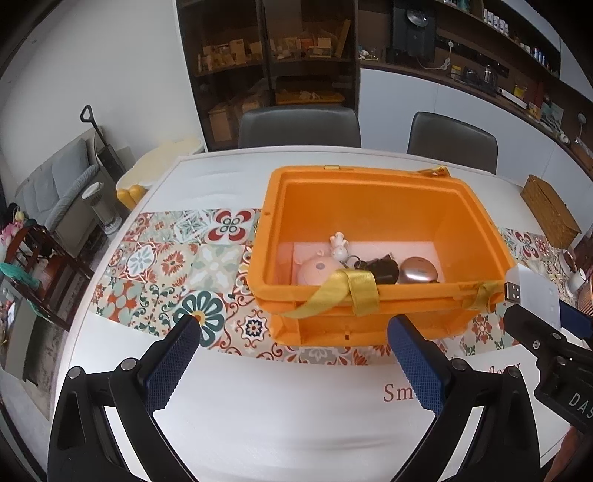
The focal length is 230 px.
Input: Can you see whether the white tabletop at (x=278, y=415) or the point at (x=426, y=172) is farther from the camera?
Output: The point at (x=426, y=172).
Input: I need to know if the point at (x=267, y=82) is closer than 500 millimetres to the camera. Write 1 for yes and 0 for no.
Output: 0
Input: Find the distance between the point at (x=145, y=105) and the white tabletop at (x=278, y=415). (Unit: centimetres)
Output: Roughly 192.9 centimetres.
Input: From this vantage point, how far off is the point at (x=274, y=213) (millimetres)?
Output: Roughly 239 millimetres.
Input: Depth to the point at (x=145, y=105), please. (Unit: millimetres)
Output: Roughly 1161 millimetres.
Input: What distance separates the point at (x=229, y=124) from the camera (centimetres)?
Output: Roughly 113.8 centimetres.
